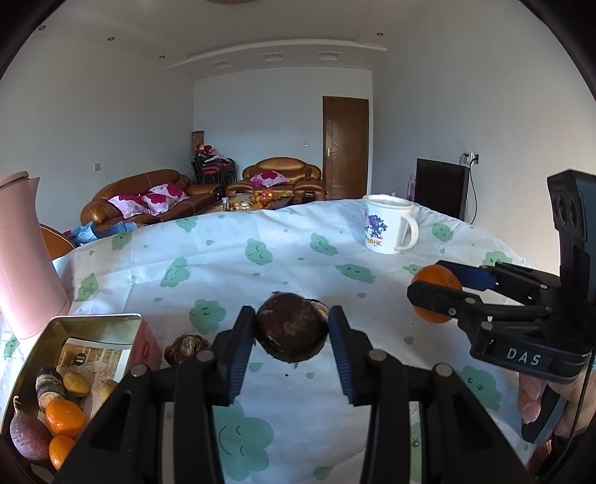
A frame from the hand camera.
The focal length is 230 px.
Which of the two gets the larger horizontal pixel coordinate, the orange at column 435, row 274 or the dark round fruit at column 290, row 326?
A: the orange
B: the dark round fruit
A
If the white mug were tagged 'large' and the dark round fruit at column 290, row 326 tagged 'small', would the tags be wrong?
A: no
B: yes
A
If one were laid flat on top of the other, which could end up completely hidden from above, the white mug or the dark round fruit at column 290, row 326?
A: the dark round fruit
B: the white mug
A
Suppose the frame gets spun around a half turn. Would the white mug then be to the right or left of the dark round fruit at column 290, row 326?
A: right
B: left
B
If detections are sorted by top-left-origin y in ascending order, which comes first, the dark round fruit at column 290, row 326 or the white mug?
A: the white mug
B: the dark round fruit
A
